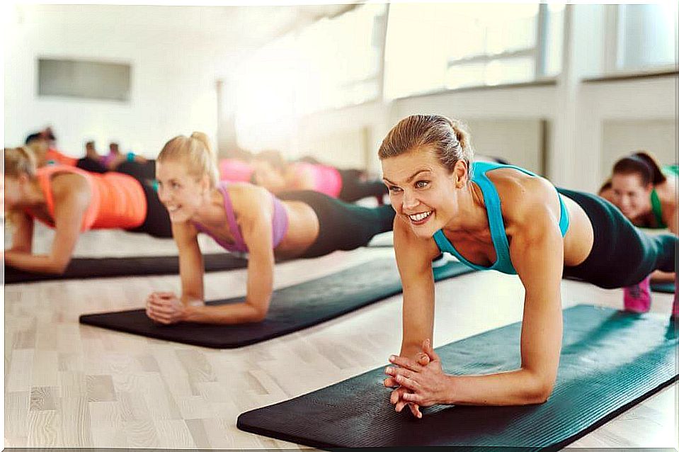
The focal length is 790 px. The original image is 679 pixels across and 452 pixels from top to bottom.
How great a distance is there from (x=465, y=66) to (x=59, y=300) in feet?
11.1

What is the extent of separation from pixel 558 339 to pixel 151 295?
54.8 inches

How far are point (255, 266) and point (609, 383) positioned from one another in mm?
1151

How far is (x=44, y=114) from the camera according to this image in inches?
252

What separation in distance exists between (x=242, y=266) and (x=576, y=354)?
218 cm

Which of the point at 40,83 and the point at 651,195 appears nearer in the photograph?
the point at 651,195

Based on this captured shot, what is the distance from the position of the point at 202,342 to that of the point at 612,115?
141 inches

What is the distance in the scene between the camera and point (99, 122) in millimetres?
6426

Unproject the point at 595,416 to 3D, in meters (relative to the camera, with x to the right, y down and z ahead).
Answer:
(0.59, 0.44, 1.83)

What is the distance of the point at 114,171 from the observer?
231 inches

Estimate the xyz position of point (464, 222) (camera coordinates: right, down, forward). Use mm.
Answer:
(292, -7, 1853)

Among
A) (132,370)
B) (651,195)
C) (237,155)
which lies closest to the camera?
(132,370)

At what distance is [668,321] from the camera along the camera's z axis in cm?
285

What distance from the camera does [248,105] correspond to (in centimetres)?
621

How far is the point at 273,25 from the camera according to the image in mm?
6551

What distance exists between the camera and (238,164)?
19.0 feet

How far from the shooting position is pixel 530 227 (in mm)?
1768

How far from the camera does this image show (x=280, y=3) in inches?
263

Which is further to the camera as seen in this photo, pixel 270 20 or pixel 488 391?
pixel 270 20

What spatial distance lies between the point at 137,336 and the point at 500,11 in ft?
12.8

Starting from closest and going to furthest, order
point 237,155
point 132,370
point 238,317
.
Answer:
point 132,370 → point 238,317 → point 237,155

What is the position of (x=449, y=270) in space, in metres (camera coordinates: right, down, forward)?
(0.54, 0.21, 3.85)

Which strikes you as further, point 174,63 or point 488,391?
point 174,63
